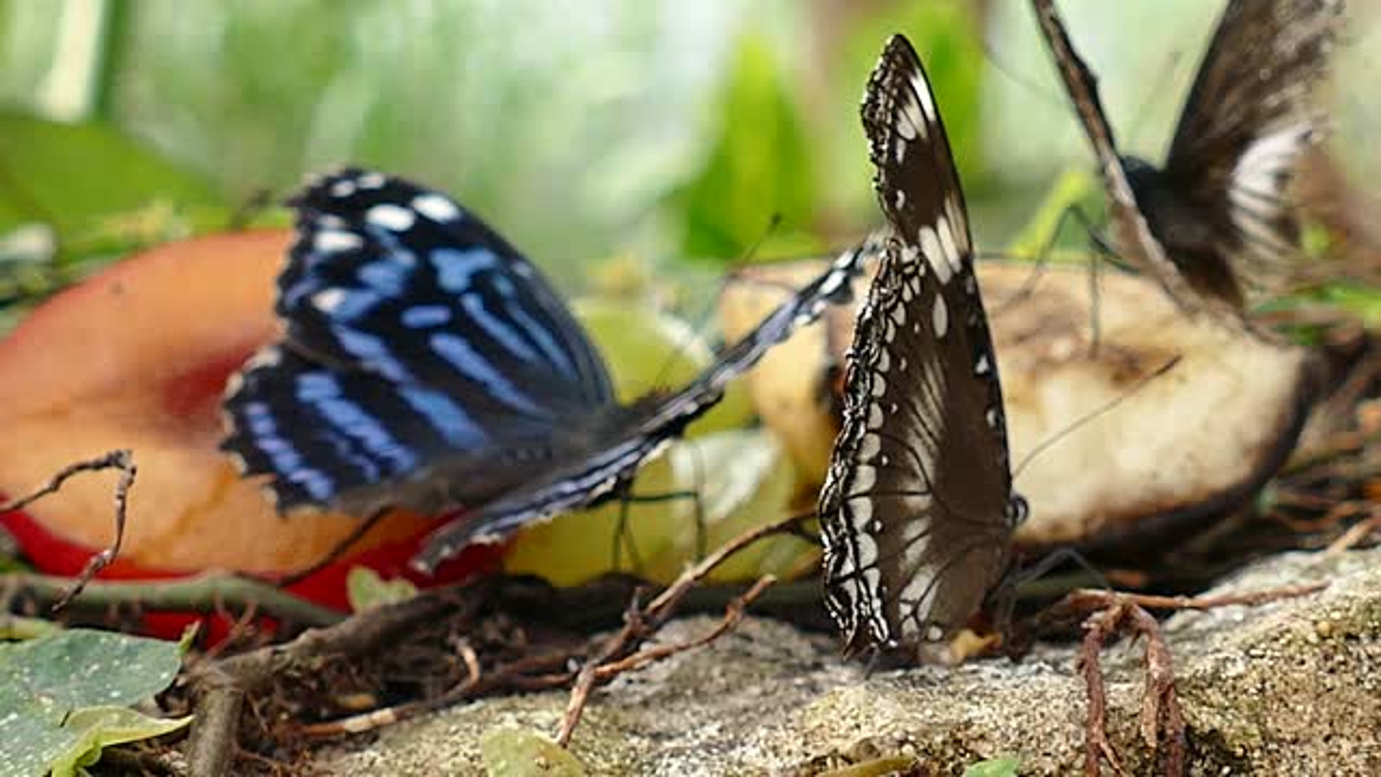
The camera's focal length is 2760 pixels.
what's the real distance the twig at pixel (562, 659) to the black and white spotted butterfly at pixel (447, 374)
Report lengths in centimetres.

It's about 4.8 cm.

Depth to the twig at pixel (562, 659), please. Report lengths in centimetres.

28.2 cm, roughly.

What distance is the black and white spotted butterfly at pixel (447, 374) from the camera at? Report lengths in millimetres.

Roughly 317 mm from the viewpoint.

